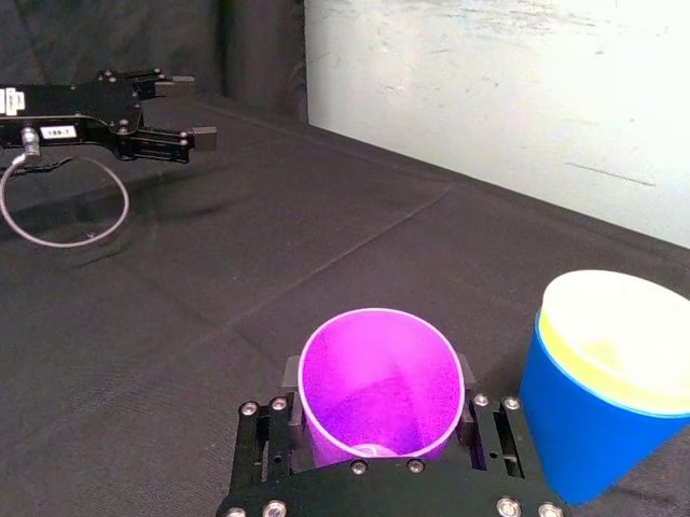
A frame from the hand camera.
Prompt: What distance separates the surface at 250,73 from the camera?
[A] 836 millimeters
[B] 174 millimeters
[C] 1835 millimeters
[D] 381 millimeters
Response: A

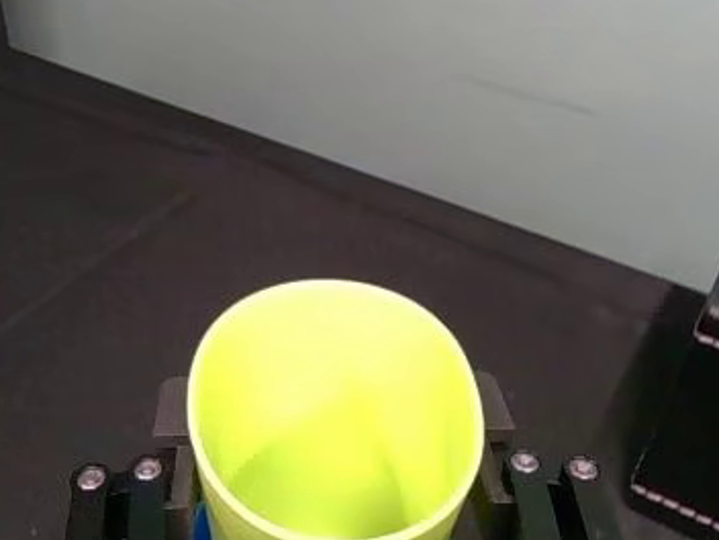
Prompt: What distance separates the surface at 552,39 from the camera?
[A] 1285 millimeters
[B] 916 millimeters
[C] 654 millimeters
Response: C

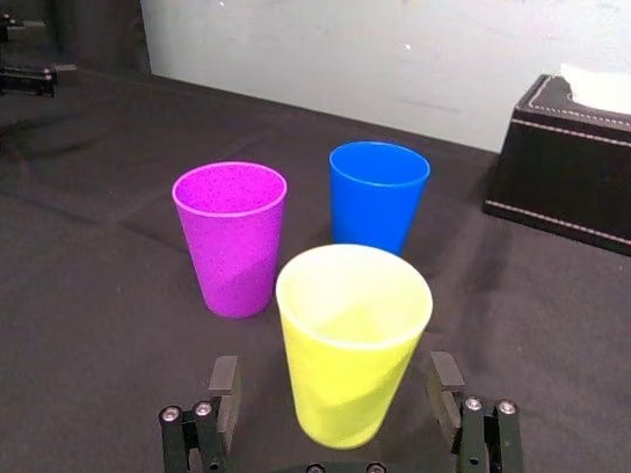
Prompt: What distance separates the surface at 145,4 from the camera?
[A] 2175 millimeters
[B] 4602 millimeters
[C] 1028 millimeters
Response: C

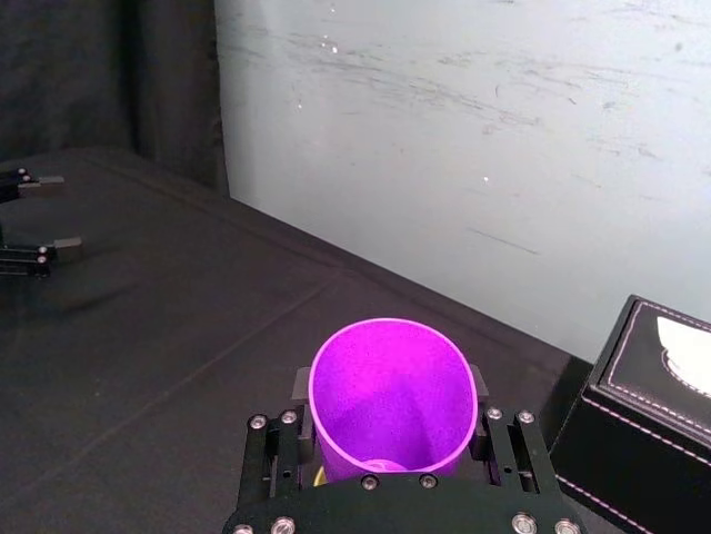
Prompt: What distance separates the surface at 374,408 from the camera?
[A] 387 millimeters
[B] 765 millimeters
[C] 196 millimeters
Response: C

